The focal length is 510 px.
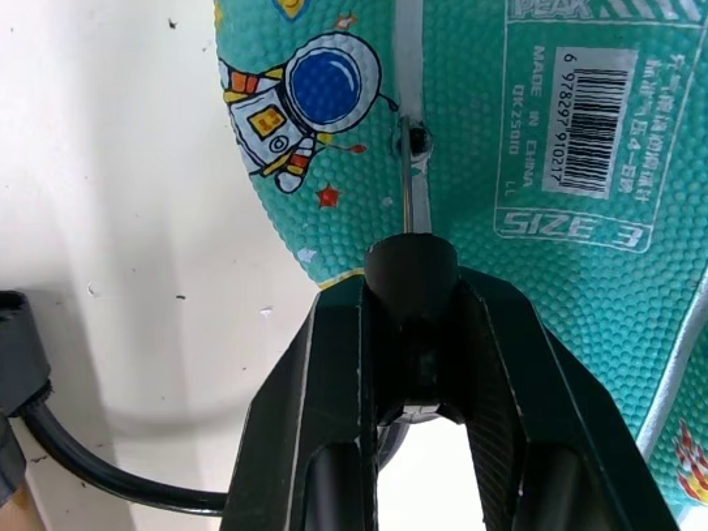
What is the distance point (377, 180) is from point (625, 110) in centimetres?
4.7

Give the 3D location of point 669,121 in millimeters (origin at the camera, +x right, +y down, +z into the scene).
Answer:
(54, -25, 86)

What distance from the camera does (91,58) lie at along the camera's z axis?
0.373 feet

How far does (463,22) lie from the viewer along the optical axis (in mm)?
90

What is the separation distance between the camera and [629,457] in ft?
0.199

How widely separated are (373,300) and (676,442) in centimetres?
7.7

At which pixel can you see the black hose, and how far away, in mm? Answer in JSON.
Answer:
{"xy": [112, 476], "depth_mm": 165}

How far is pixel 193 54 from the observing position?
0.122 metres

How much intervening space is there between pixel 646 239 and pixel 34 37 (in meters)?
0.133

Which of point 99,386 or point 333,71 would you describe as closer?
point 333,71

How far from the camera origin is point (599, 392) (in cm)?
6.7

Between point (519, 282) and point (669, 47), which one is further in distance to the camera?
point (519, 282)

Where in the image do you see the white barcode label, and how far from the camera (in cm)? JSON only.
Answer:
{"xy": [587, 108], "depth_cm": 9.1}

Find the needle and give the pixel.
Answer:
(410,206)

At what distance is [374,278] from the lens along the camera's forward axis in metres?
0.088

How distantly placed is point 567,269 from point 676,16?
0.050 metres

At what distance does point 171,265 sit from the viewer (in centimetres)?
14.7

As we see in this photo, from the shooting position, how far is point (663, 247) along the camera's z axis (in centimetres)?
9.7

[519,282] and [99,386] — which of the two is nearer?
[519,282]

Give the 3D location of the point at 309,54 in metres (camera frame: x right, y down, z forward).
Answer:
(-0.008, -0.039, 0.092)
